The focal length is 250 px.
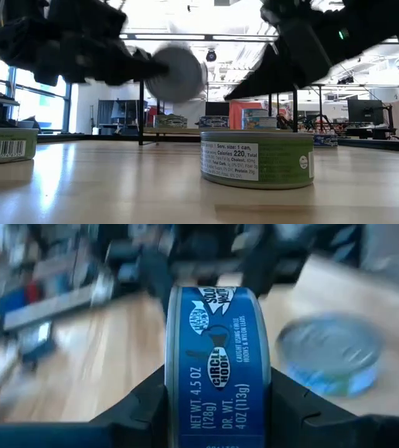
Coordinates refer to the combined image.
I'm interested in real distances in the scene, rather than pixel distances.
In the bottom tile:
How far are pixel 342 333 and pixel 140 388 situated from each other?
0.226 m

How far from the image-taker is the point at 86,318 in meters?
0.543

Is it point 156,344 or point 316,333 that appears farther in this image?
point 156,344

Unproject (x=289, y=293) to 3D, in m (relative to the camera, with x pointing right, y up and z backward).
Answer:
(0.144, 0.069, -0.407)

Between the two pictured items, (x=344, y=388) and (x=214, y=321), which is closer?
(x=214, y=321)

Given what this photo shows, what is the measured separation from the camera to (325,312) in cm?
33.5

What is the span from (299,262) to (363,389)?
0.122 m

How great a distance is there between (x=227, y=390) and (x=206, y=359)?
1.2cm

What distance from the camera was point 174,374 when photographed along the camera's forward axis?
0.258 feet

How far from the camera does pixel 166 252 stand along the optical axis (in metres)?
0.229

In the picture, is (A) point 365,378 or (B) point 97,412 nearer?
(A) point 365,378

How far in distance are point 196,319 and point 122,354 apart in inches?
12.39

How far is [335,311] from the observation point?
331 millimetres

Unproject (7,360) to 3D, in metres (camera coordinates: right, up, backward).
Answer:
(-0.283, -0.036, -0.355)

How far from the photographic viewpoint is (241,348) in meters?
0.082

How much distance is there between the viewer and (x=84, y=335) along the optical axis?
47.0cm

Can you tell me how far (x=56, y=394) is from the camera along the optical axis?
0.329m
